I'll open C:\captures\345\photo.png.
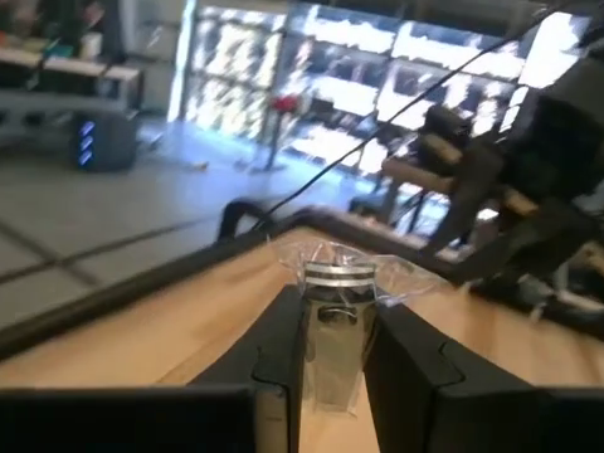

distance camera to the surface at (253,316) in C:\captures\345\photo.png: 45.0 cm
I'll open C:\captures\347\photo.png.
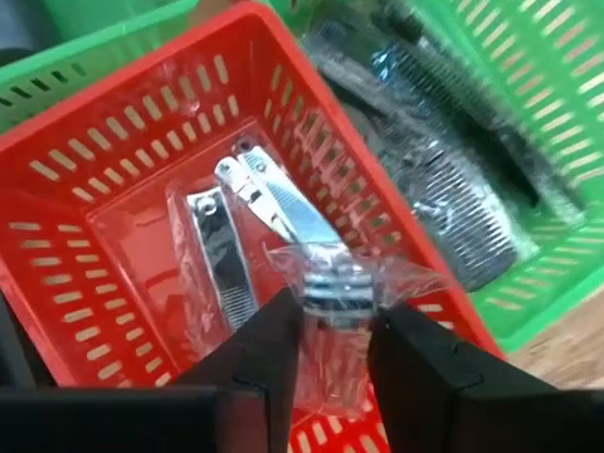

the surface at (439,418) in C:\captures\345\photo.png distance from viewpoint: 5.7 cm
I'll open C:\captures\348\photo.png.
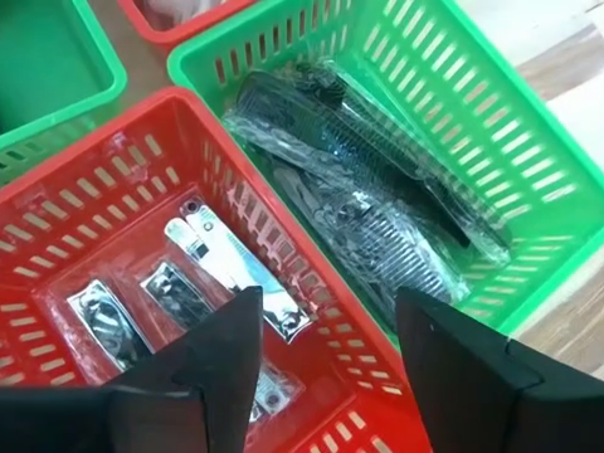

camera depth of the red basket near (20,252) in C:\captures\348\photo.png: 15.2 cm
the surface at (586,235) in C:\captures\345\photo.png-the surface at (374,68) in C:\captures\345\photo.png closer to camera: the surface at (586,235) in C:\captures\345\photo.png
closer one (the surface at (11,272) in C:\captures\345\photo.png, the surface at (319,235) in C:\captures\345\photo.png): the surface at (319,235) in C:\captures\345\photo.png
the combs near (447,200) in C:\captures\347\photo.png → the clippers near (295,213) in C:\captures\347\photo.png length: 6.5 cm
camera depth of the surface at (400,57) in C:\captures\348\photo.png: 19.7 cm
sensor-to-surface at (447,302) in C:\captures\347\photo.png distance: 12.8 cm
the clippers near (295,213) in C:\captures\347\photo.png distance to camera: 17.2 cm
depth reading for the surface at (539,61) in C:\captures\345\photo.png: 361.8 cm
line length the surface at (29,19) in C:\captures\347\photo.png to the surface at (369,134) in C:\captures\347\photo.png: 13.7 cm
